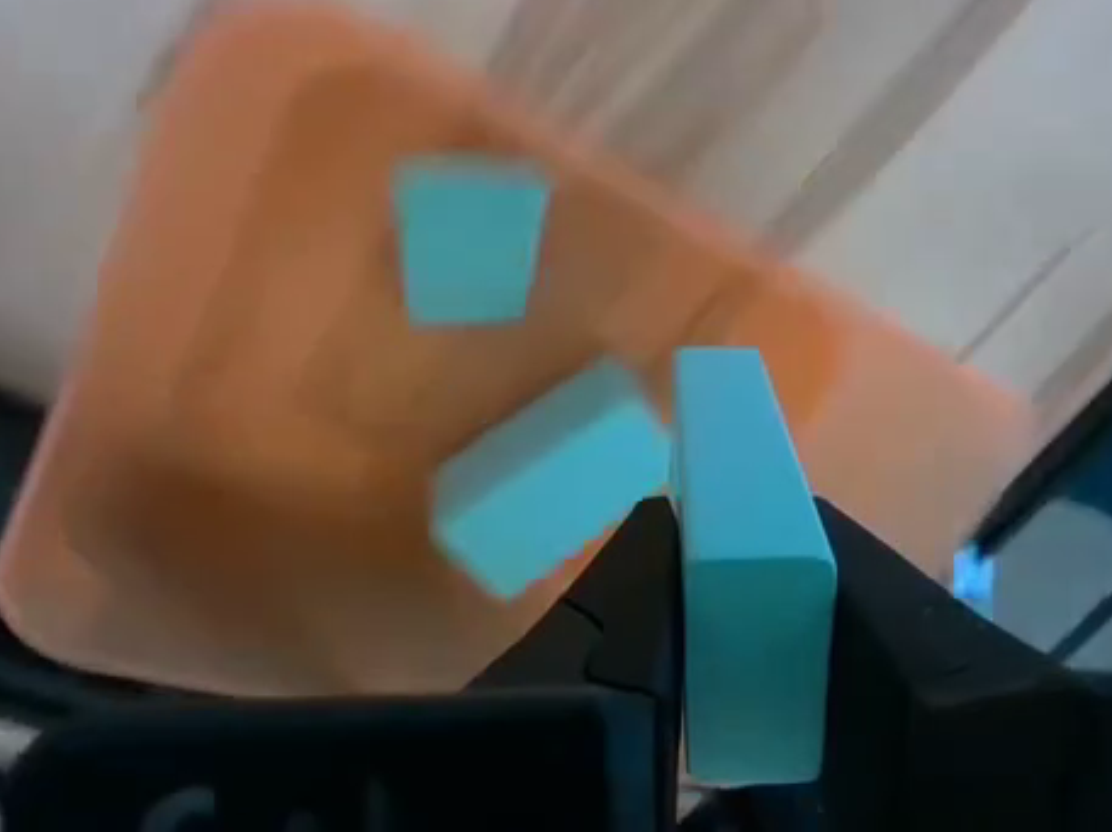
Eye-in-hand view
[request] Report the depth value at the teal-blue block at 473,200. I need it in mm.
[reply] Approximately 177 millimeters.
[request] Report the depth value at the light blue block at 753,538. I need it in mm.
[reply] Approximately 78 millimeters.
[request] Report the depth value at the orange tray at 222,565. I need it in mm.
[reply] Approximately 181 millimeters.
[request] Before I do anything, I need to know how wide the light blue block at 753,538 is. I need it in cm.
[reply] It's about 1.4 centimeters across.
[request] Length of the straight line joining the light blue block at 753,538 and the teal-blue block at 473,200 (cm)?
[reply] About 12.5 centimeters apart.
